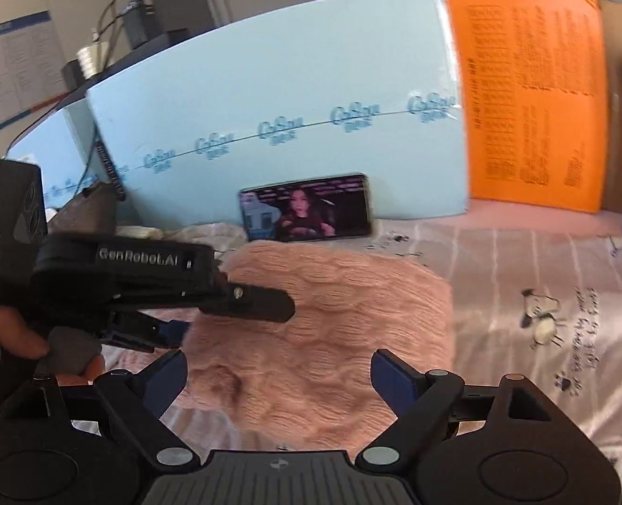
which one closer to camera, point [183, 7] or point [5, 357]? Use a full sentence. When point [183, 7] and point [5, 357] are compared by distance to the camera, the closer is point [5, 357].
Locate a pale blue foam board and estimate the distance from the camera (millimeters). [288, 113], 375 mm
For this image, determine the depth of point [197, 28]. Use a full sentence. Along the camera's viewing axis, point [197, 28] is 3171 mm out.
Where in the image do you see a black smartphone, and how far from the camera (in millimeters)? [306, 207], 420 mm
